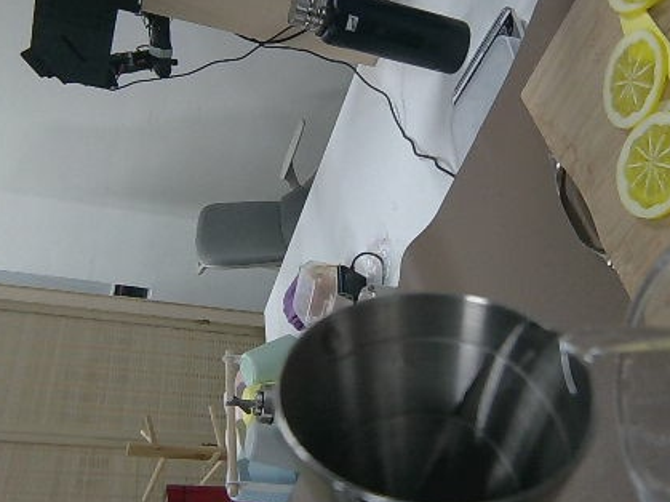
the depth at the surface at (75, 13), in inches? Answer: 45.0 inches
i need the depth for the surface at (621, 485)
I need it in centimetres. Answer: 42.5 centimetres
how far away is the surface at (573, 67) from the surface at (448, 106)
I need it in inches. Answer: 18.6 inches
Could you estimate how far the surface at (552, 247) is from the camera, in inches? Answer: 20.4 inches
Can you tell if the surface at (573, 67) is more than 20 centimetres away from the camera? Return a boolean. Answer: True
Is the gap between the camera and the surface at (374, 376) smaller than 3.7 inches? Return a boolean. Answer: False
